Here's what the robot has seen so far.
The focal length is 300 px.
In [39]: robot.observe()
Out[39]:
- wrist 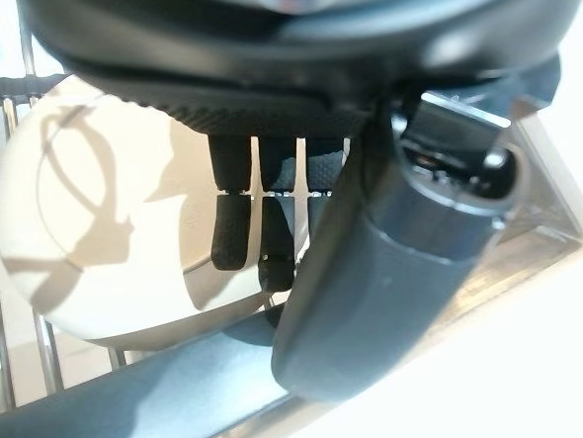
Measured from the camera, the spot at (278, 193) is 14.2 cm away.
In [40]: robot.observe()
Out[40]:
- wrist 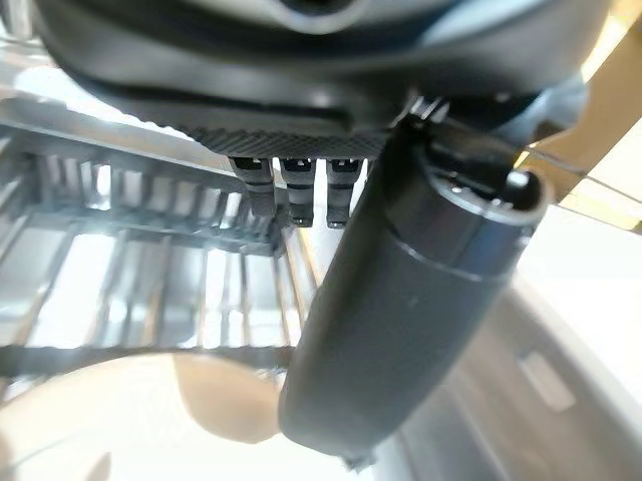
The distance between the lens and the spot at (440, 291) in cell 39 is 5.4 cm.
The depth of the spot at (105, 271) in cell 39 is 17.2 cm.
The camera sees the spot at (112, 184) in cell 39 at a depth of 19.6 cm.
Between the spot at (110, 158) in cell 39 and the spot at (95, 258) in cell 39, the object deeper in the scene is the spot at (110, 158) in cell 39.
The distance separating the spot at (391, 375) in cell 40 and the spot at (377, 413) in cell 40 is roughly 1.8 cm.
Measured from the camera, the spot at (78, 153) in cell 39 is 20.2 cm away.
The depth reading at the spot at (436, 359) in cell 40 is 6.8 cm.
